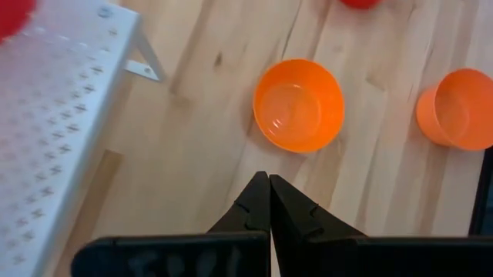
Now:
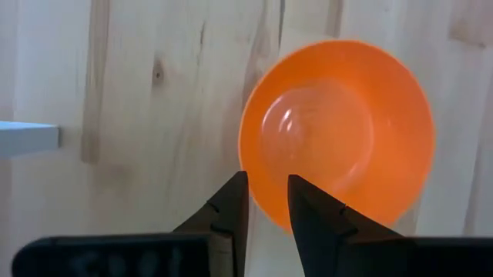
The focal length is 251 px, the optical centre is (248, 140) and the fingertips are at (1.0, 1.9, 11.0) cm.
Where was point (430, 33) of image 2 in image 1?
[358, 75]
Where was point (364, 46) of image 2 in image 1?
[320, 67]
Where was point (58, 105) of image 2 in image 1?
[165, 62]
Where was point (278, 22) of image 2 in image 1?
[284, 47]
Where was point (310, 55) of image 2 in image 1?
[291, 65]
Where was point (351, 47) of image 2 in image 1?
[313, 66]
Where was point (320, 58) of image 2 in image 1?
[297, 68]
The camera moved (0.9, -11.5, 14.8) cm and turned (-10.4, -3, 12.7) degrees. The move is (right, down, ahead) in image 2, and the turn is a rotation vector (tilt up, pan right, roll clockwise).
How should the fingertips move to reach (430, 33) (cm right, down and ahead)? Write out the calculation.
Same point in image 1: (358, 75)
Lens distortion: small
With the camera's turn undone = (358, 75) rotated by (10.4, 3, -12.7) degrees = (359, -6)
Parallax in x = 359 - 430 = -71 px
Pixels from centre = 359 - 248 = 111 px
Depth = (focal length × move right - pixels from centre × move ahead) / parallax = (251 × 0.9 - 111 × 14.8) / (-71) = (225.9 - 1642.8) / (-71) = -1416.9 / (-71) = 20.0 cm
Right of the camera ≈ 14.8 cm
Down from the camera ≈ -8.7 cm
From the fingertips = (right, down, depth) - fingertips = (14.8, -8.7, 20.0) - (1.0, 1.9, 11.0) = (13.8, -10.6, 9.0) cm
Would closing now pinch that exact spot? no
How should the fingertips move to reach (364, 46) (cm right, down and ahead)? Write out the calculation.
Same point in image 1: (320, 67)
Lens distortion: small
With the camera's turn undone = (320, 67) rotated by (10.4, 3, -12.7) degrees = (316, -5)
Parallax in y = -5 - 46 = -51 px
Pixels from centre = -5 - 140 = -145 px
Depth = (focal length × move down - pixels from centre × move ahead) / parallax = (251 × (-11.5) - (-145) × 14.8) / (-51) = (-2886.5 - (-2146)) / (-51) = -740.5 / (-51) = 14.5 cm
Right of the camera = (x - centre x) × depth / focal length = (364 - 248) × 14.5 / 251 = 6.7 cm
Down from the camera = (y - centre y) × depth / focal length = (46 - 140) × 14.5 / 251 = -5.4 cm
From the fingertips = (right, down, depth) - fingertips = (6.7, -5.4, 14.5) - (1.0, 1.9, 11.0) = (5.7, -7.3, 3.5) cm
Would closing now pinch that exact spot? no
